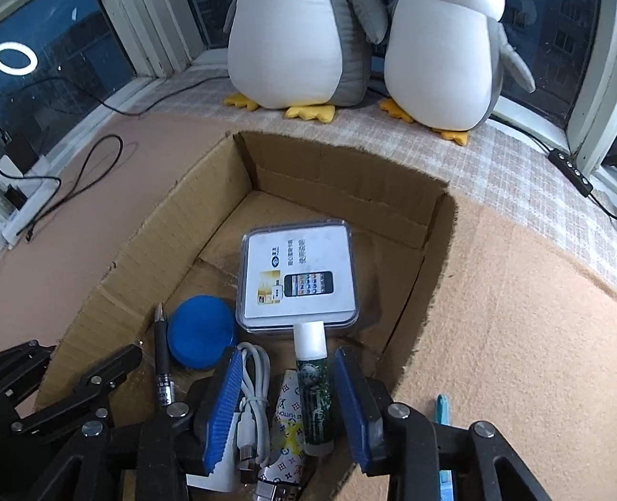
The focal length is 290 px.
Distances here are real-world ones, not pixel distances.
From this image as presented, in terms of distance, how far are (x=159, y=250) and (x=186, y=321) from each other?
0.177 ft

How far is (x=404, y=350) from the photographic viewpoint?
0.394 ft

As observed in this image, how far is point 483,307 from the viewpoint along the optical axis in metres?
0.178

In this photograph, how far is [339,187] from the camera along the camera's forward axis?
20.5 centimetres

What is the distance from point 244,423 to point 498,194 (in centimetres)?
27.7

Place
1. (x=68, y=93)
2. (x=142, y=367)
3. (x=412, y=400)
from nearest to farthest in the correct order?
(x=412, y=400)
(x=142, y=367)
(x=68, y=93)

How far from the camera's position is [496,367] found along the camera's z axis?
15.5 cm

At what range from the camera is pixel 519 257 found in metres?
0.194

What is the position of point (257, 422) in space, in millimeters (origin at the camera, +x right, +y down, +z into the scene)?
(-25, 89, 132)

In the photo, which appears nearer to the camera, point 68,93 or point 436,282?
point 436,282

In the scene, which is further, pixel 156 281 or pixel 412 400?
pixel 156 281

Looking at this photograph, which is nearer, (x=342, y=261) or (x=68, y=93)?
(x=342, y=261)

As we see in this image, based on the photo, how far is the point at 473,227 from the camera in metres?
0.213

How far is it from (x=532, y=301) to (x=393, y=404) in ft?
0.573

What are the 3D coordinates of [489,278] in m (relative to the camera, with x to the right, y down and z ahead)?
(0.136, 0.018, 0.189)

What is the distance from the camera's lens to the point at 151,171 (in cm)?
29.9

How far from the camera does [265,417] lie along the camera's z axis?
0.136m

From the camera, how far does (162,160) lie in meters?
0.308

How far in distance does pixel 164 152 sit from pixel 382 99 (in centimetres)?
27.5

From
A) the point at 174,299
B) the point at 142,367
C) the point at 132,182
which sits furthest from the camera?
the point at 132,182

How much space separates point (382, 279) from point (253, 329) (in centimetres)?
9.1

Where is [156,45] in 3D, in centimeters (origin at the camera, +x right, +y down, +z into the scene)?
(-28.6, -41.7, 41.9)

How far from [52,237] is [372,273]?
386 mm
